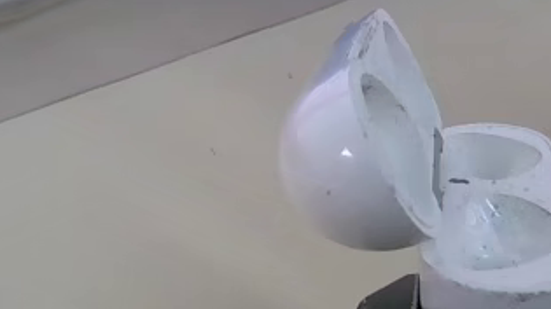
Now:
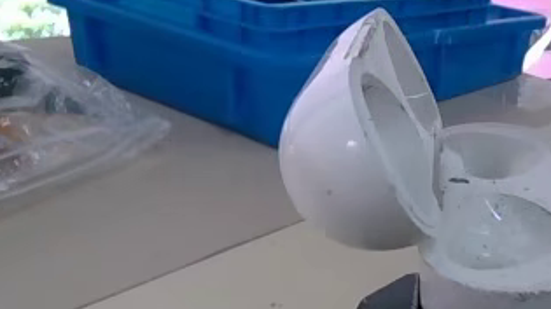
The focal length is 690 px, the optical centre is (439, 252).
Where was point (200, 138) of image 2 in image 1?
out of view
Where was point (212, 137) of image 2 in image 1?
out of view
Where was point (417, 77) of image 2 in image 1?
on the gripper
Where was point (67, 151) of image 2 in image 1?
out of view
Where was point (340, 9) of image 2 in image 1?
out of view
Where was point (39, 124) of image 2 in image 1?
out of view
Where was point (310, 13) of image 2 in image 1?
out of view
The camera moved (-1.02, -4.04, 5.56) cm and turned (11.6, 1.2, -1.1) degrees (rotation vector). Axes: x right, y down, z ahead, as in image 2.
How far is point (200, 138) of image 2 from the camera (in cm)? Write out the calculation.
Match in image 1: out of view, so can't triangulate
Depth ≈ 41.8 cm
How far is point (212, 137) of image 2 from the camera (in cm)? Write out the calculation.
Match in image 1: out of view, so can't triangulate
Depth ≈ 42.3 cm
